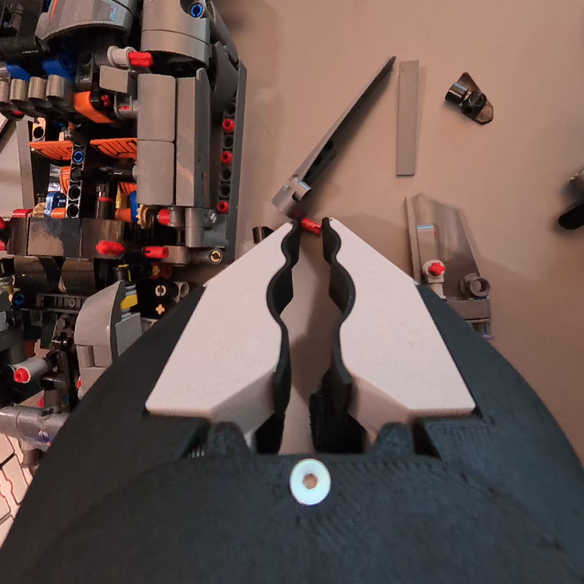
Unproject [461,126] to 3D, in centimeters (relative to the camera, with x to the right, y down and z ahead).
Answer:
(7.6, -7.4, 13.2)

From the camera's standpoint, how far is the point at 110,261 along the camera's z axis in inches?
5.47

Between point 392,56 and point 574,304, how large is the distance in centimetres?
13.0

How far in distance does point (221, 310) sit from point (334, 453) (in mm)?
102

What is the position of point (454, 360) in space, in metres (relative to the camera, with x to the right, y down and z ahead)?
(0.037, 0.015, 0.072)

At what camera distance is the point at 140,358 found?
3.06 inches

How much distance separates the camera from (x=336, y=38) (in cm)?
14.3

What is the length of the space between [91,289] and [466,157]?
167 mm

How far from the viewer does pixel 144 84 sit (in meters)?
0.116

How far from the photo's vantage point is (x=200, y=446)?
0.214 ft

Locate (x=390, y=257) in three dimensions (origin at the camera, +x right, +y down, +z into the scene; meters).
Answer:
(0.046, -0.017, 0.143)

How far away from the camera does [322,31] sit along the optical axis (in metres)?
0.145

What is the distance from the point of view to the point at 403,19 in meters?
0.135

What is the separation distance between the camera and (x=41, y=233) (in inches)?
5.48

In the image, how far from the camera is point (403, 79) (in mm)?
129

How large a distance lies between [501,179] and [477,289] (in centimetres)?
5.0

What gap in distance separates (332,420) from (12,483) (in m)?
0.185

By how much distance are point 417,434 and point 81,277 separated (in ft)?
0.443
